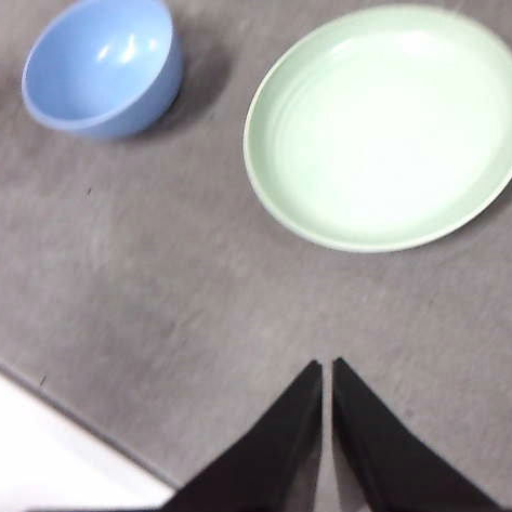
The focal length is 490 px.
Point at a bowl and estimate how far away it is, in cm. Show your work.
Position in the image: (105, 64)
Edges: (23, 69), (183, 69)
Size in the image = 183 - 23 = 160 px
Physical size ≈ 13.6 cm
Distance from the camera = focal length * physical size / size in the image = 490 * 13.6 / 160 = 41.6 cm
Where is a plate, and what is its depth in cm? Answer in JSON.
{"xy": [389, 123], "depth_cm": 36.6}
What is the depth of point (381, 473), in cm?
7.3
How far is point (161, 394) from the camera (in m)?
0.34
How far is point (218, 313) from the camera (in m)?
0.35
